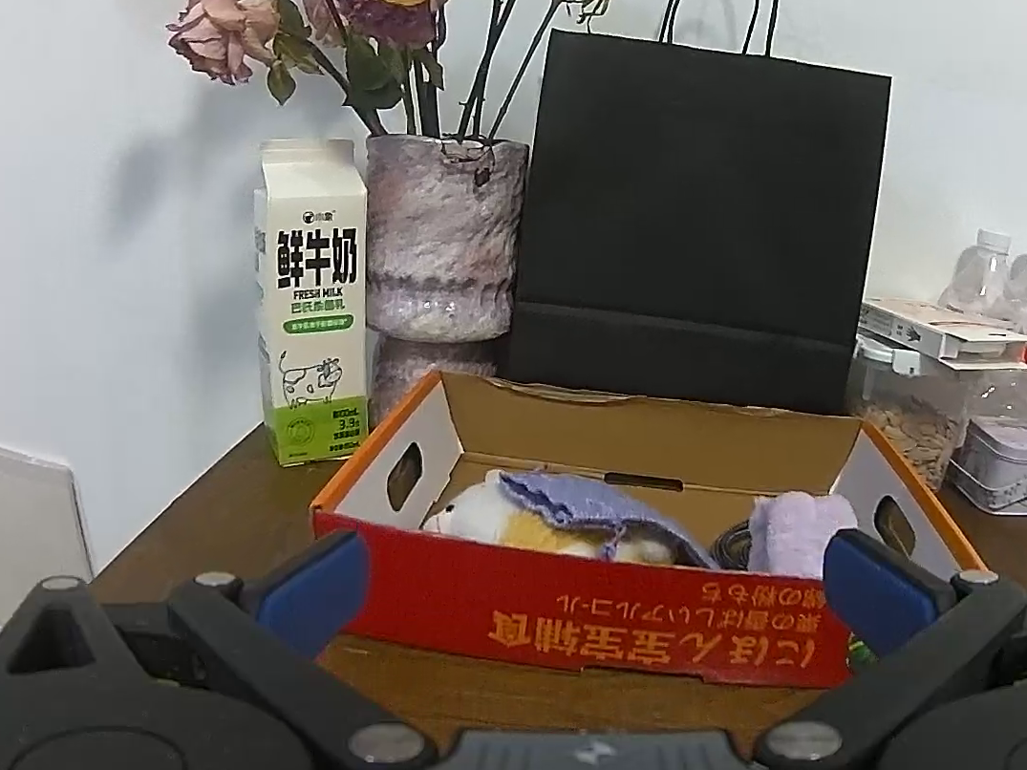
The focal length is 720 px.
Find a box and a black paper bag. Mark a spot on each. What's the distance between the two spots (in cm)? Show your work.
Box: pixel (698, 462), depth ≈ 52.9 cm
Black paper bag: pixel (698, 212), depth ≈ 49.9 cm
Gap across the image ≈ 18.2 cm
Depth gap = 52.9 - 49.9 = 3.0 cm
Distance = sqrt(gap across the image^2 + depth gap^2) = sqrt(18.2^2 + 3.0^2) = 18.4 cm
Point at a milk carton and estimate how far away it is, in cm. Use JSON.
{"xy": [311, 207], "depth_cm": 45.1}
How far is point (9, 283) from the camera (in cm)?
63.5
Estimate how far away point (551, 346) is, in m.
0.524
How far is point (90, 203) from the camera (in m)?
0.610
